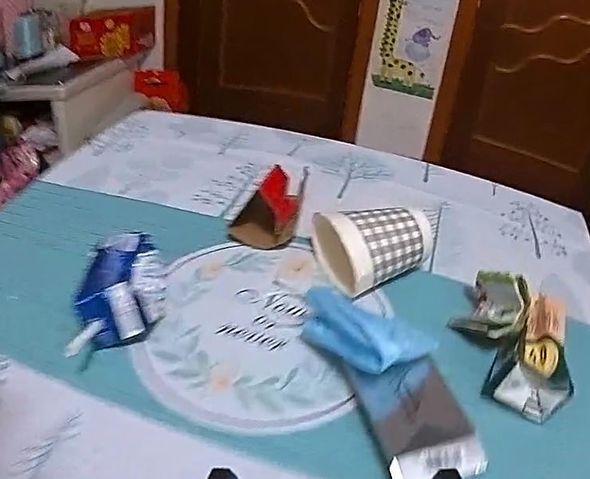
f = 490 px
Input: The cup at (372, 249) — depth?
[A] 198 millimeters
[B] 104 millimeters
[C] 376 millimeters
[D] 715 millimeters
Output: [C] 376 millimeters
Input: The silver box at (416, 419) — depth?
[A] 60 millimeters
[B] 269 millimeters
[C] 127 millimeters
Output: [B] 269 millimeters
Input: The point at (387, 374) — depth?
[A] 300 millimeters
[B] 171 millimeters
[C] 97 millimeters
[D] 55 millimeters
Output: [A] 300 millimeters
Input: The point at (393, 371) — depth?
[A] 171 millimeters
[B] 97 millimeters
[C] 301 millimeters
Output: [C] 301 millimeters
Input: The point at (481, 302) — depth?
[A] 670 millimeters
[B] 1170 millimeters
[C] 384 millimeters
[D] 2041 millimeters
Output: [C] 384 millimeters
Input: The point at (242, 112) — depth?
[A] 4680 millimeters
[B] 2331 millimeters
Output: [B] 2331 millimeters
